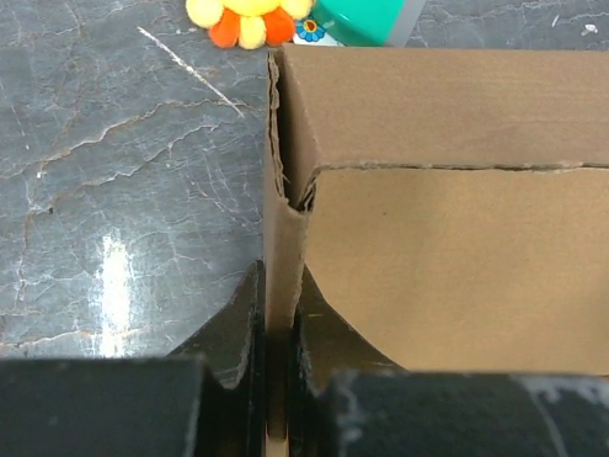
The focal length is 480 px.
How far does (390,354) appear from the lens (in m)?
0.206

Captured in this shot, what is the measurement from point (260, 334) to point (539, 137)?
0.213 ft

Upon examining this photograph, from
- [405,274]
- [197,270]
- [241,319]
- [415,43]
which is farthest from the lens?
[415,43]

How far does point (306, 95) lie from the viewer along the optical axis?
0.096 m

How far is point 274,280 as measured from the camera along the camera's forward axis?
91 millimetres

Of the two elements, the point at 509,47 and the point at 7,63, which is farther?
the point at 509,47

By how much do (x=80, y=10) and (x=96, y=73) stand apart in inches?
1.27

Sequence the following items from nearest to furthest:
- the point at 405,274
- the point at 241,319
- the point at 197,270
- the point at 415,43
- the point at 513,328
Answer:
the point at 241,319
the point at 405,274
the point at 513,328
the point at 197,270
the point at 415,43

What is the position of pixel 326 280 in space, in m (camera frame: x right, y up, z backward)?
(0.008, -0.018, -0.171)

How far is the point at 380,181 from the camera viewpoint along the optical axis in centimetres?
14.8

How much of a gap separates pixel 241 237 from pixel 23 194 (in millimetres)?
106

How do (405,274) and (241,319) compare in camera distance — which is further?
(405,274)

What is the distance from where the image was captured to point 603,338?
0.745 ft

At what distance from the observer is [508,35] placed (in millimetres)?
271

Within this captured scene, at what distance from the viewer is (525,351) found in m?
0.222

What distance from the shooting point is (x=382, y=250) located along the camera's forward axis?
0.542 feet

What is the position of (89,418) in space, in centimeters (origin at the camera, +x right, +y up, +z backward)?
(-1.4, -1.2, -3.1)

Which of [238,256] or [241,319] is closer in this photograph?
[241,319]

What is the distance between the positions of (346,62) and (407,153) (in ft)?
0.134

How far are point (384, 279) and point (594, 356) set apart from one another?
0.134 meters

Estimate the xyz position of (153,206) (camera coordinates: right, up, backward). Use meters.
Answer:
(-0.074, 0.011, -0.233)

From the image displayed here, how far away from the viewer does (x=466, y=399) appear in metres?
0.033

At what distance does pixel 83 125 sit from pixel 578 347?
257mm
